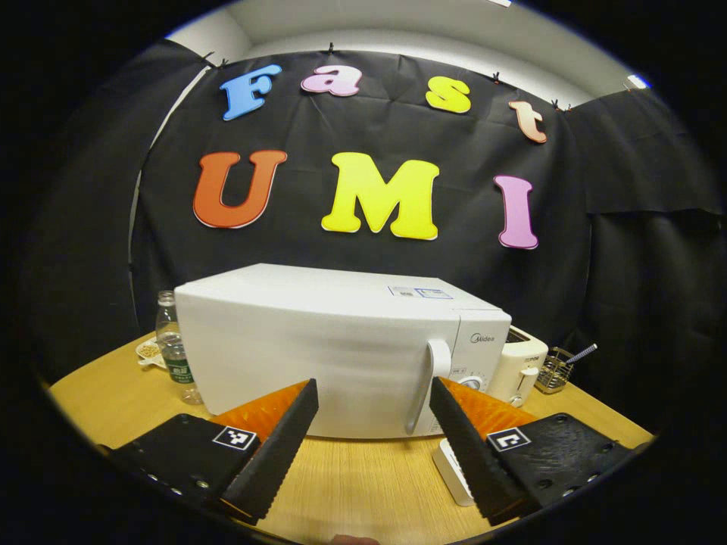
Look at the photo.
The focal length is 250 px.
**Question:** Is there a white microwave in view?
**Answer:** Yes.

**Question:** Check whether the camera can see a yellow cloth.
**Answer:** No.

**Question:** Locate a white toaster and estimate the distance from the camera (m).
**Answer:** (519, 363), 0.31 meters

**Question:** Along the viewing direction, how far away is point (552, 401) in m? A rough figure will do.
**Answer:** 0.34 meters.

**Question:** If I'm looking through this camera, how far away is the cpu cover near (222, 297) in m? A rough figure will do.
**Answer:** No cpu cover in view.

